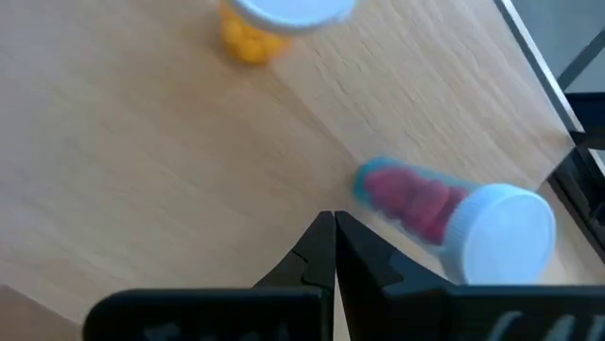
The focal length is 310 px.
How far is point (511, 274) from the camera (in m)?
0.084
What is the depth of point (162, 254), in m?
0.110
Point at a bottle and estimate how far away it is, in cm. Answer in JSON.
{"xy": [479, 224], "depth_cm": 7.8}
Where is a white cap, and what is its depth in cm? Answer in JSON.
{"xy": [293, 17], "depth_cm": 4.7}
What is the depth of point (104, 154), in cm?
10.0
